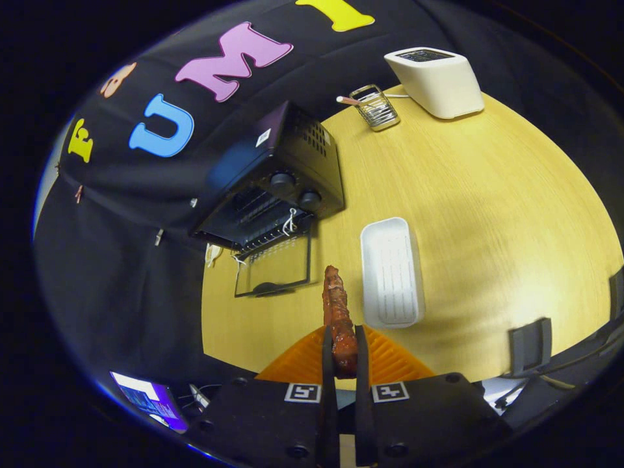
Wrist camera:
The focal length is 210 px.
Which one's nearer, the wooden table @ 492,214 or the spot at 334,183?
the wooden table @ 492,214

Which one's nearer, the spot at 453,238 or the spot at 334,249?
the spot at 453,238

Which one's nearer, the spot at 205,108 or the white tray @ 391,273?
the white tray @ 391,273

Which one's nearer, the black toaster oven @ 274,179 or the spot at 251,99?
the black toaster oven @ 274,179

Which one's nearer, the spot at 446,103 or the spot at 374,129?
the spot at 446,103

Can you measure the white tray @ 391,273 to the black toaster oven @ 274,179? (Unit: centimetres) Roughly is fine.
23 centimeters

